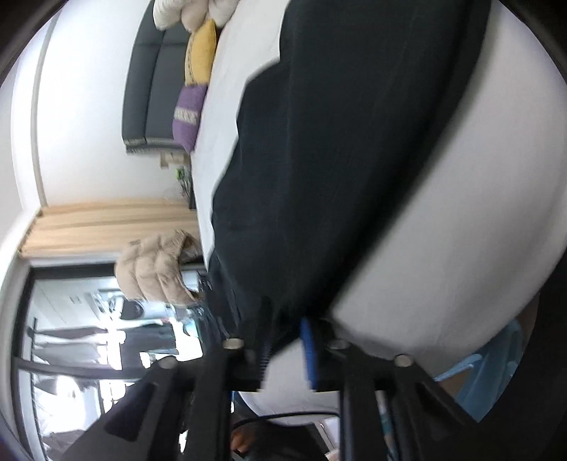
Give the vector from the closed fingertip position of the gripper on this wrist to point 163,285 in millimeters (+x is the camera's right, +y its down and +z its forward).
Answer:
(-798, 223, 1151)

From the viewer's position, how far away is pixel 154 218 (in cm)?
172.1

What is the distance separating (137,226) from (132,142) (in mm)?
780

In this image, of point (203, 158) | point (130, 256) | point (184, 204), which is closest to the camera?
point (203, 158)

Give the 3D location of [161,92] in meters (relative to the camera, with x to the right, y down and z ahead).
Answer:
(-1.009, -1.272, 1.247)

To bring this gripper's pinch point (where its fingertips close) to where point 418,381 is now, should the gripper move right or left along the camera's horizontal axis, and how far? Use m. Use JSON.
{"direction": "right", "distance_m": 0.045}

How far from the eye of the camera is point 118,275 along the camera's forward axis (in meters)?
1.202

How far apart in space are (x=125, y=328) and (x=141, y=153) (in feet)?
6.881

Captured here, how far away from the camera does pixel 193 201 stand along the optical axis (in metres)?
1.877

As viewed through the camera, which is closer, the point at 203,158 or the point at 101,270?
the point at 203,158

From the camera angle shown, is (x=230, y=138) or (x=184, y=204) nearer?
(x=230, y=138)

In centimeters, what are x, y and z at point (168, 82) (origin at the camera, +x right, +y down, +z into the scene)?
(-93.9, -133.2, 121.3)

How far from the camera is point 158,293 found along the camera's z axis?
1.272 metres

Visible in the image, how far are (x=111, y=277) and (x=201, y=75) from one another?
5.630ft

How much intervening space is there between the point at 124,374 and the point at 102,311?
4.482 feet

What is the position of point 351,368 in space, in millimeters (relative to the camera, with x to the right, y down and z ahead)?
(23, 42, 64)

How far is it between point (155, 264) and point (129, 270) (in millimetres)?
205

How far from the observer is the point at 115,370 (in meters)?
0.900

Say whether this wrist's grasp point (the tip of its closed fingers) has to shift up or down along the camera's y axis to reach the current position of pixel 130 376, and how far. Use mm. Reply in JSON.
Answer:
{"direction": "down", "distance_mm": 792}

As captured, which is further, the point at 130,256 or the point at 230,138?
the point at 130,256

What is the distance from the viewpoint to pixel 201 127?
35.22 inches

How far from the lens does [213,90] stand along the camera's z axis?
2.123 feet

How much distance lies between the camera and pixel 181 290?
133.8cm

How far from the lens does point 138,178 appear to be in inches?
70.18

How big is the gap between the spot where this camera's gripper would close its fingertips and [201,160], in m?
0.846

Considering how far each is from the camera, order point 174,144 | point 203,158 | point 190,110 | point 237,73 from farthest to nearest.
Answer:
point 174,144 > point 190,110 > point 203,158 > point 237,73

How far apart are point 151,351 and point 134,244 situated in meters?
1.619
